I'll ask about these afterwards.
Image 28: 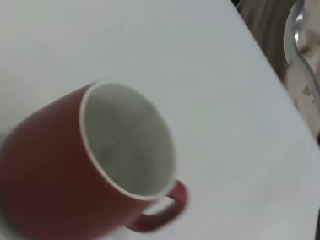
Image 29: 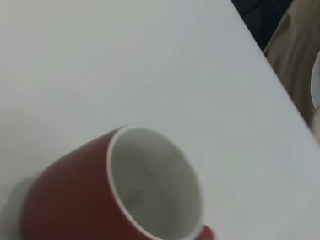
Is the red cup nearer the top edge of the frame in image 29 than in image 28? no
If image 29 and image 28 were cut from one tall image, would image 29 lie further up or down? up
